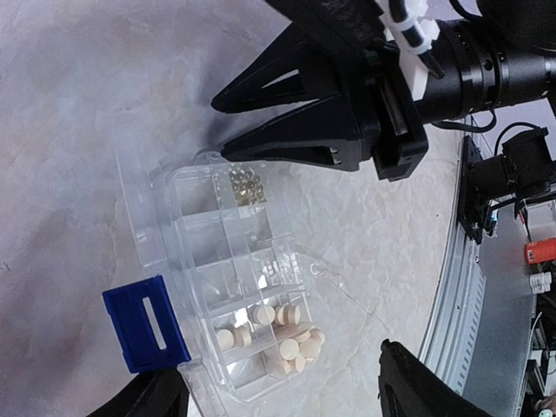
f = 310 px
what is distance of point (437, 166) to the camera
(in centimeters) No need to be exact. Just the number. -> 36
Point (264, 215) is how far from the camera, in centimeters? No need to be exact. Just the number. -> 19
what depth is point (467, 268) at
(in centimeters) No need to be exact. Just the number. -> 35
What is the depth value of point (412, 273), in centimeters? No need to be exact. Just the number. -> 27
